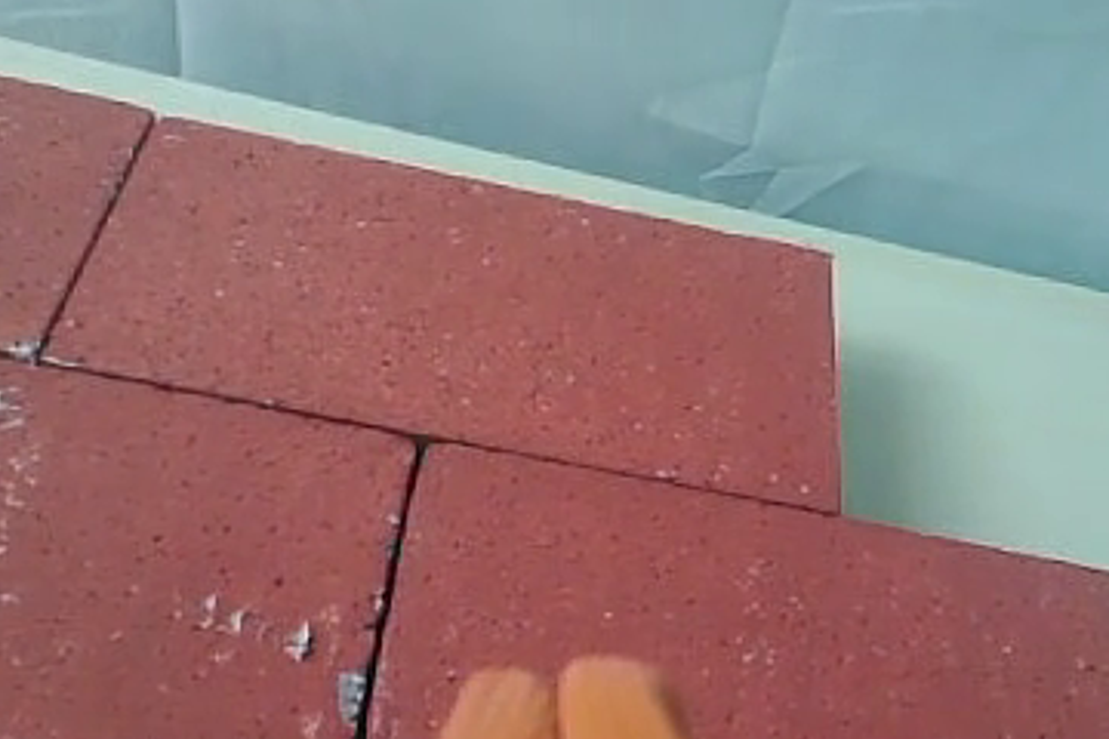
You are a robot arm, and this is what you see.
> What is the real-world size of the red brick at [278, 272] at its longest?
A) 660 mm
B) 235 mm
C) 394 mm
B
> I'd like the distance from the camera to the red brick at [278, 272].
A) 2346 mm
B) 811 mm
C) 1380 mm
D) 477 mm
D
